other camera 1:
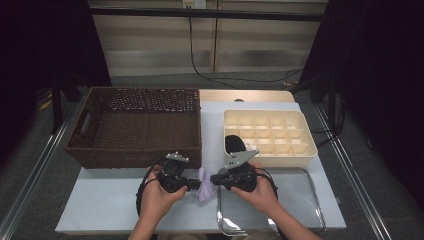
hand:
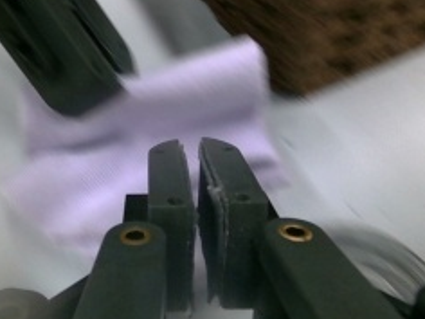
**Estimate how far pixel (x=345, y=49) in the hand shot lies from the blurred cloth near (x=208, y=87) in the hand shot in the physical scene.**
0.065 m

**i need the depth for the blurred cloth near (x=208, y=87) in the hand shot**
0.130 m

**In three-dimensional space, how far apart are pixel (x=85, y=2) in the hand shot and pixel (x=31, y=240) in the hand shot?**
0.088 m

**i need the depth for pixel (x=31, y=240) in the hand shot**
0.140 m

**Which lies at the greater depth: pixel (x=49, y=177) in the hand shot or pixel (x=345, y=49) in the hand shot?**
Pixel (x=345, y=49) in the hand shot

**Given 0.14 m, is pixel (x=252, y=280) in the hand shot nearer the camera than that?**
Yes

